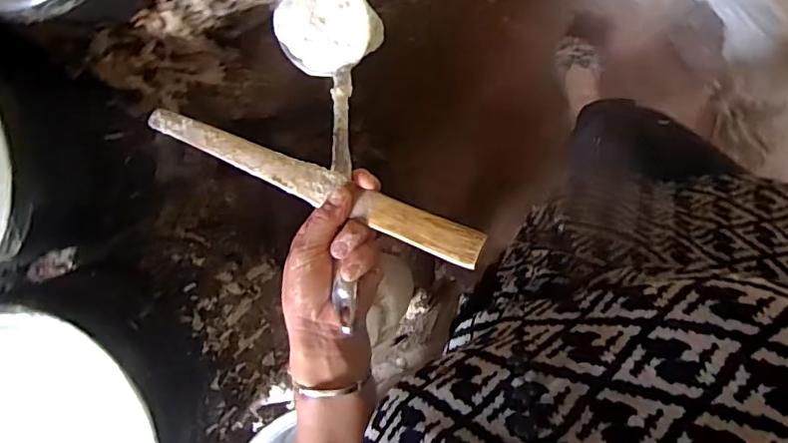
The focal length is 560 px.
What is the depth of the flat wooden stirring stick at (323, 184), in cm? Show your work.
Edges: (148, 118), (479, 252)
Physical size ≈ 30.4 cm
Size in pixels = √((479 − 148)² + (252 − 118)²) = 357 px
Distance from the camera = focal length × physical size / size in pixels = 560 × 30.4 / 357 = 47.7 cm
